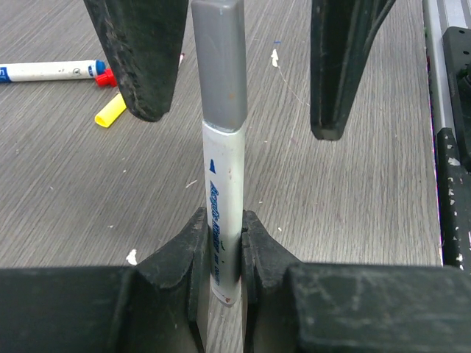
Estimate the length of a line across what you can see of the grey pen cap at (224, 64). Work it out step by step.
Physical size ≈ 1.1 cm
Opposite edges: (198, 66), (245, 64)
Size in pixels = √((245 − 198)² + (66 − 64)²) = 47 px
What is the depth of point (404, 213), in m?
0.222
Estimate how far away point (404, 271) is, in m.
0.034
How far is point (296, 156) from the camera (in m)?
0.247
